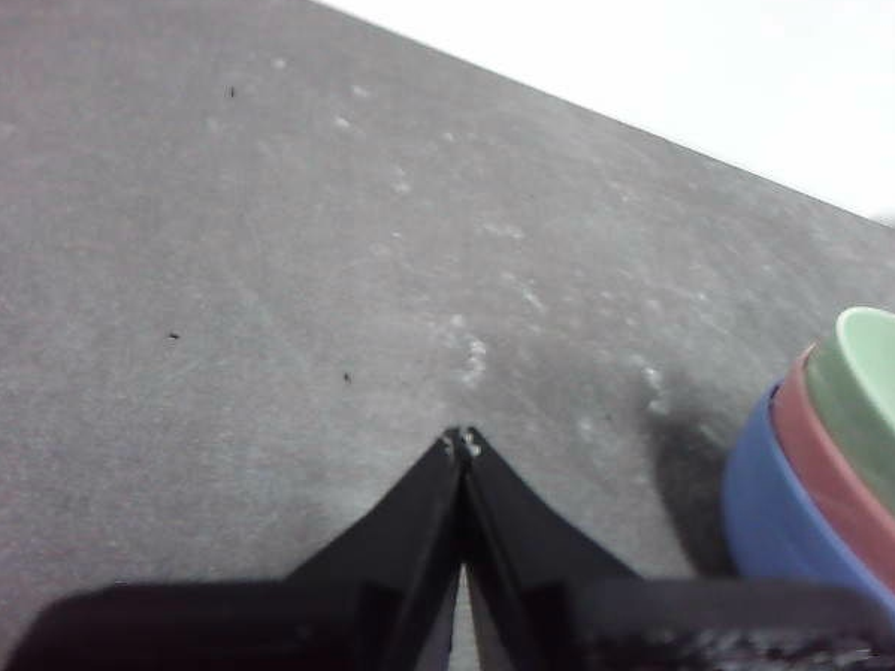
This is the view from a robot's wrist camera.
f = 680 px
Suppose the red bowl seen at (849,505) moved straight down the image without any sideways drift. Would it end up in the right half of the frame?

yes

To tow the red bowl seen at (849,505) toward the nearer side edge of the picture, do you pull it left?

no

